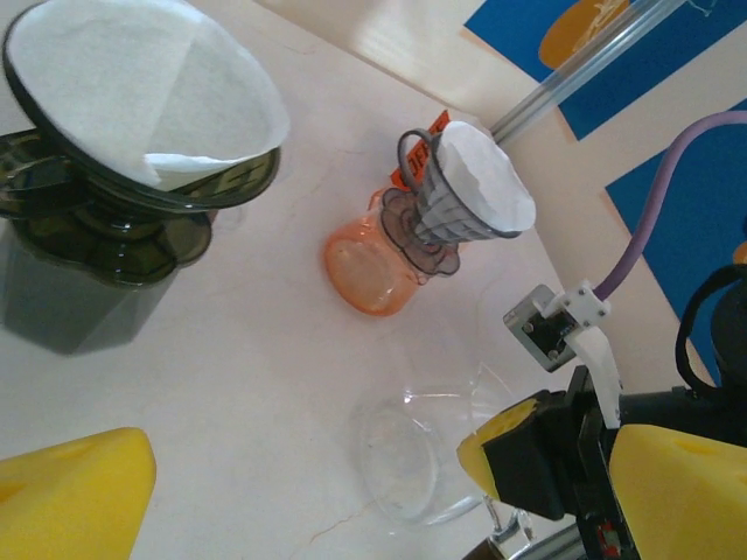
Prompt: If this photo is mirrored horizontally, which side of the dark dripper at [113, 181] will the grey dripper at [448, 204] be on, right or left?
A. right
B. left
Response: B. left

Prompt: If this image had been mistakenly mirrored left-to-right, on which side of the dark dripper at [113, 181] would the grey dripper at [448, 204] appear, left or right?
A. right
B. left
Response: B. left

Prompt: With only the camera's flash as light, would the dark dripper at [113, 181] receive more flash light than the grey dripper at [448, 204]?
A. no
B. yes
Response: B. yes

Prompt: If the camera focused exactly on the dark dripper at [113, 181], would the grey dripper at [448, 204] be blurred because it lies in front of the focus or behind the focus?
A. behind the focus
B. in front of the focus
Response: A. behind the focus

